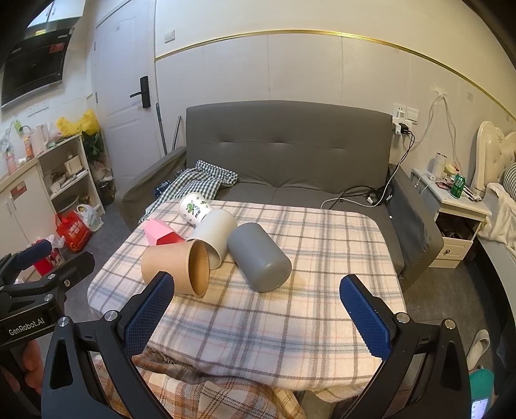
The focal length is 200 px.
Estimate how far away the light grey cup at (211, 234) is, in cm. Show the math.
Physical size ≈ 6.3 cm
Edge pixels: (199, 224), (227, 246)
Apparent size = √((227 − 199)² + (246 − 224)²) = 36 px
Depth = focal length × physical size ÷ apparent size = 200 × 6.3 ÷ 36 = 35.0 cm
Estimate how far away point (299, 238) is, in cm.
40.5
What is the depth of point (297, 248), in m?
0.379
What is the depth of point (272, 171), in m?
1.030
